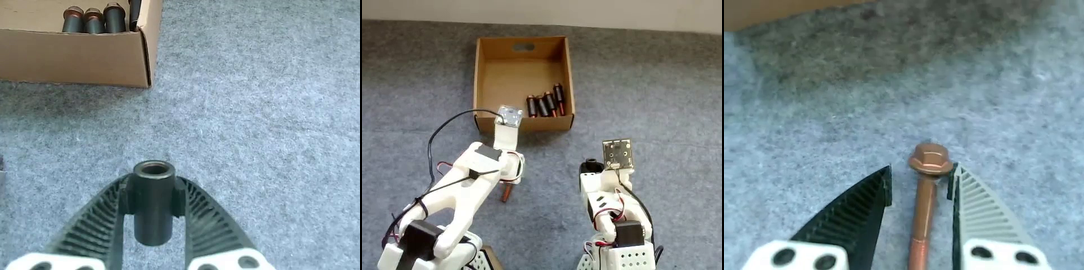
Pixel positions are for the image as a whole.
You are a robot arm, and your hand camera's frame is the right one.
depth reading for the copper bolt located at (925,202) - 0.118 m.
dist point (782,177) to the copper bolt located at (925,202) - 0.070 m.
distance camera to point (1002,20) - 0.112 m.
